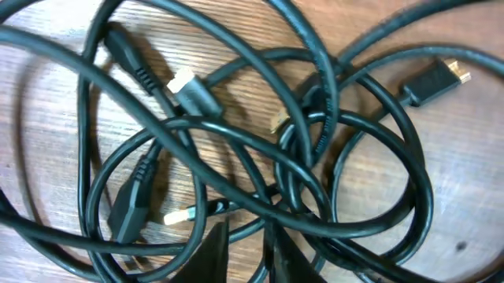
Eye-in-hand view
> Could you estimate how far the silver plug near (x=183, y=81) is from the fingertips of the gripper?
Roughly 73 mm.
> My hand camera: how far up or down to the gold plug near (x=457, y=71) from my aim?
Up: 50 mm.
> Compute the distance along the gripper's forward axis from the finger tips to the gold plug near (x=457, y=71).
Roughly 58 mm.
> The gold plug near (x=457, y=71) sideways from the fingers: how far?
Right: 103 mm.
